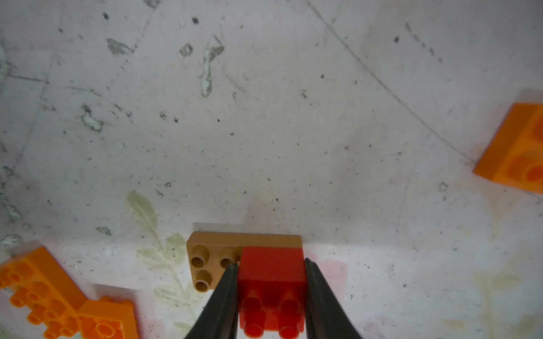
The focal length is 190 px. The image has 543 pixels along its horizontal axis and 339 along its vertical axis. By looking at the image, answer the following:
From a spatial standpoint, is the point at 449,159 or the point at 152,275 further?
the point at 152,275

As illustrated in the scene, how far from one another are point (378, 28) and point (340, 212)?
0.08 m

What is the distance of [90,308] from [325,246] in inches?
6.24

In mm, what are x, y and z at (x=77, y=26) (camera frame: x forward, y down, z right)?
(83, -57, -84)

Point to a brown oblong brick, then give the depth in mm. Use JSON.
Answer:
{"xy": [211, 258], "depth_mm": 107}

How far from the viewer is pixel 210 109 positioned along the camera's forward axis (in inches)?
3.55

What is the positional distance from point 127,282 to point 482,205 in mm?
216

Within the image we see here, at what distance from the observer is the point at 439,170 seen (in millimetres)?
92

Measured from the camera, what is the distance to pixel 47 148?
0.10 metres

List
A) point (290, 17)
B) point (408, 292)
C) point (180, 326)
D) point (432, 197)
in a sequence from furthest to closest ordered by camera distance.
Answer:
point (180, 326) > point (408, 292) > point (432, 197) > point (290, 17)

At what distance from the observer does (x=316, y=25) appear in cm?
7.7

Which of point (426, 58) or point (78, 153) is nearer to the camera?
point (426, 58)

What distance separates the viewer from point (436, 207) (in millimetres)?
98

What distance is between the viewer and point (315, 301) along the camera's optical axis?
0.07 m

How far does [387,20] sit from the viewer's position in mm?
75

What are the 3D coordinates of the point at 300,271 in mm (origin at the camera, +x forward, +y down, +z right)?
(87, 45, 14)

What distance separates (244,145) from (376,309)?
13.0 cm

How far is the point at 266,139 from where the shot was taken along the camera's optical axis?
0.09m

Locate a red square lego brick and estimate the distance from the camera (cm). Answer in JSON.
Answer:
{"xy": [272, 282], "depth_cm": 8.3}
